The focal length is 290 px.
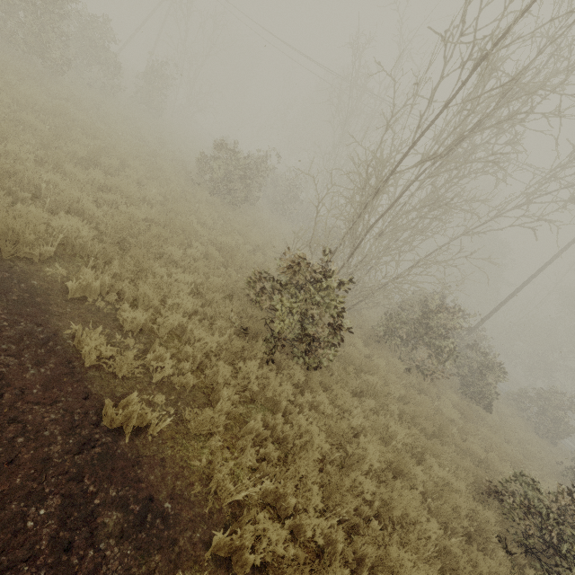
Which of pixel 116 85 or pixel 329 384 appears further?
pixel 116 85

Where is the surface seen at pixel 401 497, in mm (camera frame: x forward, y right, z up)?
(4797, 1896, -3500)

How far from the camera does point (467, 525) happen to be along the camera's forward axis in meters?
5.62

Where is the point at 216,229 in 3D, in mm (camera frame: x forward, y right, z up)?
(10945, -2685, 2206)

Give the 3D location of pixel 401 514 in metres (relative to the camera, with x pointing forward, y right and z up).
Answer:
(4.94, 1.95, -3.90)

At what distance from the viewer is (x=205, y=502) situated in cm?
346

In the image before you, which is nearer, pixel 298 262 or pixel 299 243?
pixel 298 262

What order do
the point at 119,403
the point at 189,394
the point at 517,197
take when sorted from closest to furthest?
1. the point at 119,403
2. the point at 189,394
3. the point at 517,197

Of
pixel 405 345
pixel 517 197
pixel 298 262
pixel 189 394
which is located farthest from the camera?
pixel 405 345

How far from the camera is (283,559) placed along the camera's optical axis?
127 inches

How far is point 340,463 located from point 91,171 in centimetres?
960

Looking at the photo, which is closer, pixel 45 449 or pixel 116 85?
pixel 45 449

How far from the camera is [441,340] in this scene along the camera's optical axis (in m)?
11.1

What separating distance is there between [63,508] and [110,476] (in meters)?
0.45

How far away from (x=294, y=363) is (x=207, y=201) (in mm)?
9490

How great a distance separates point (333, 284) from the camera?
18.6 feet

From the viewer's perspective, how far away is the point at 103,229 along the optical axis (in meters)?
5.98

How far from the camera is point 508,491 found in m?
6.56

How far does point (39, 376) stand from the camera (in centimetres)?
341

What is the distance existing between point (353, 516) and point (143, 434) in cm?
344

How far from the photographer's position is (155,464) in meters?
3.45
